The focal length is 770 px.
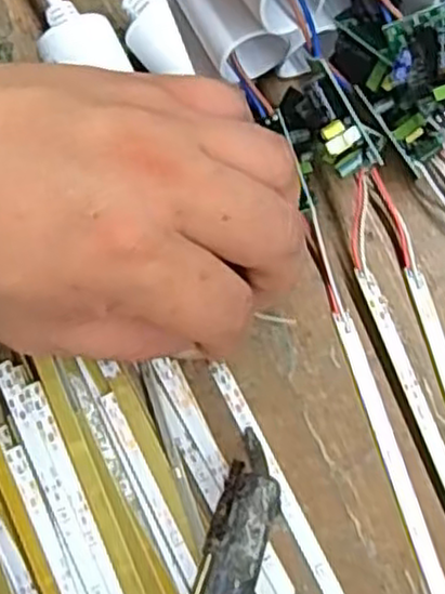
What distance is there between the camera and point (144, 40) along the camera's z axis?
263mm

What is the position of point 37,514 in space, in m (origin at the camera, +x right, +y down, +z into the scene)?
(-0.059, 0.068, 0.261)

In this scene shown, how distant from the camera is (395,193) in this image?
273 millimetres

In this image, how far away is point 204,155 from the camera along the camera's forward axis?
21.3 cm

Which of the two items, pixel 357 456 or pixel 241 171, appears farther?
pixel 357 456

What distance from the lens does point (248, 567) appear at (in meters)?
0.229

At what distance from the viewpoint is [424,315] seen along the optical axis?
0.886 feet

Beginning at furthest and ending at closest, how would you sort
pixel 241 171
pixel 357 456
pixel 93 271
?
pixel 357 456 > pixel 241 171 > pixel 93 271

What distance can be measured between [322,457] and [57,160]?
0.139 m

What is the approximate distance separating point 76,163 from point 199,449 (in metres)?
0.116

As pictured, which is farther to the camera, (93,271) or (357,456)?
(357,456)

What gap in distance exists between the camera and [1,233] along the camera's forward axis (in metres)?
0.197

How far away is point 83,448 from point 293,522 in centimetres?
7.5

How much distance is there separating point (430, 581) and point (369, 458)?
0.044 metres

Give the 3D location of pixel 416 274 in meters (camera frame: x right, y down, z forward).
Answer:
(0.068, -0.009, 0.269)

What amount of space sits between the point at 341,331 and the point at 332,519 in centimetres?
6.3

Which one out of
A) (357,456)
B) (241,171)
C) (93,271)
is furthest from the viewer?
(357,456)

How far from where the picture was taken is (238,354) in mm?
275

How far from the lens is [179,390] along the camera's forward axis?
0.271 meters

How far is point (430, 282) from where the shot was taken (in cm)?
27.0

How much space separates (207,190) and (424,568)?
5.95 inches

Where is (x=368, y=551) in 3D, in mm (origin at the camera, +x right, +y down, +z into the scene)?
(49, 84, 269)
